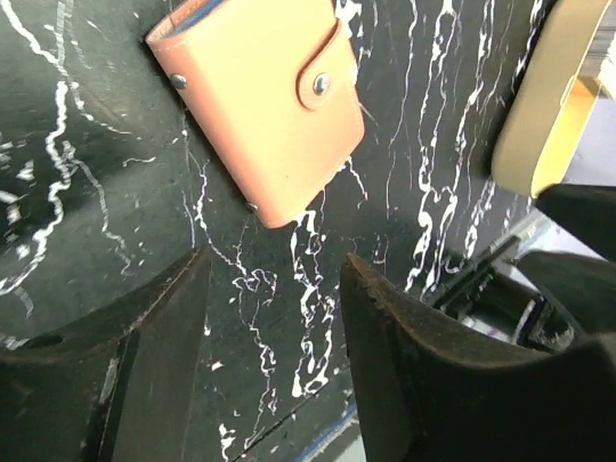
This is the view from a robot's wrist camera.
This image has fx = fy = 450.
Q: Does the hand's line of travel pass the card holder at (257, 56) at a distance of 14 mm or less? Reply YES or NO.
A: NO
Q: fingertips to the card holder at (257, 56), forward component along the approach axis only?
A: That'd be 7.0 cm.
